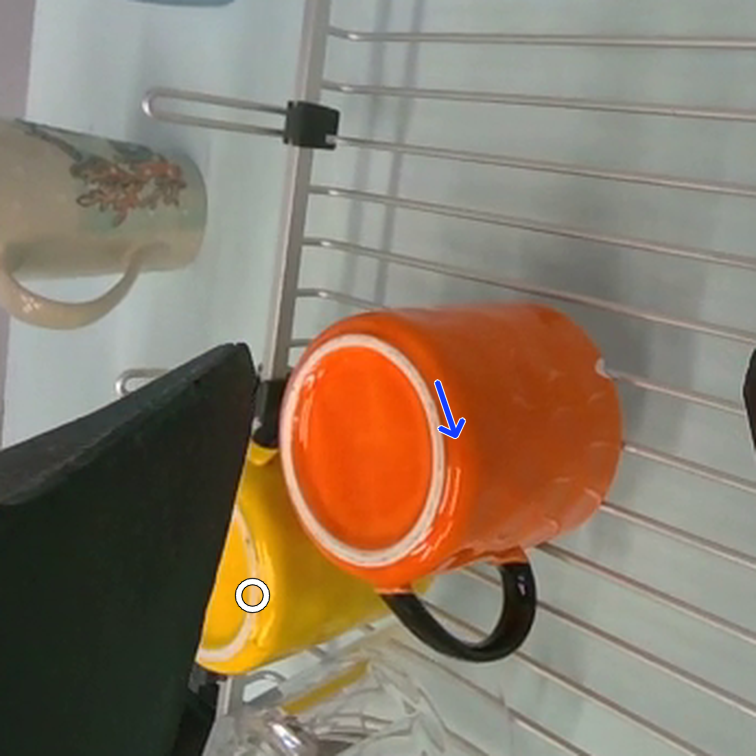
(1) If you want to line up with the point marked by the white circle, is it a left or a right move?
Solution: That's left.
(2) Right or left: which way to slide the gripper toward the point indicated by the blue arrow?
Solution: Easy: left.
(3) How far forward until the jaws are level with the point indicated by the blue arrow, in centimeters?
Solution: Roughly 3.2 cm.
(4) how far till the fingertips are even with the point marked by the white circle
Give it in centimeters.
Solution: 1.3 cm or so.
